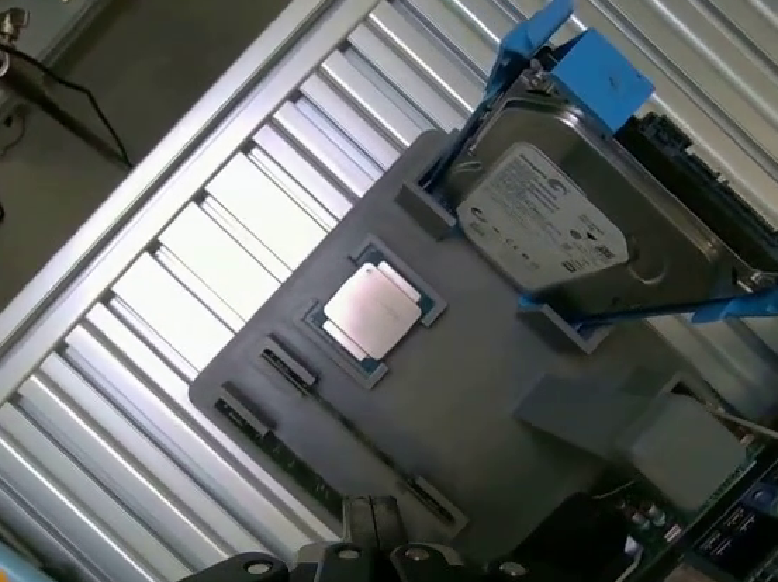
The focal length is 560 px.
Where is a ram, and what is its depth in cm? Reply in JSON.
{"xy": [297, 464], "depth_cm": 30.2}
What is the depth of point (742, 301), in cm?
17.7
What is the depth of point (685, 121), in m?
0.321
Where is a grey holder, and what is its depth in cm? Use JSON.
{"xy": [469, 422], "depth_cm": 31.1}
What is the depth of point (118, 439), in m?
0.322
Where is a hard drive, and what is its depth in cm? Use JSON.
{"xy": [542, 222], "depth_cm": 22.7}
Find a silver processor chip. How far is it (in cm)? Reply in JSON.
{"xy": [373, 309], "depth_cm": 29.8}
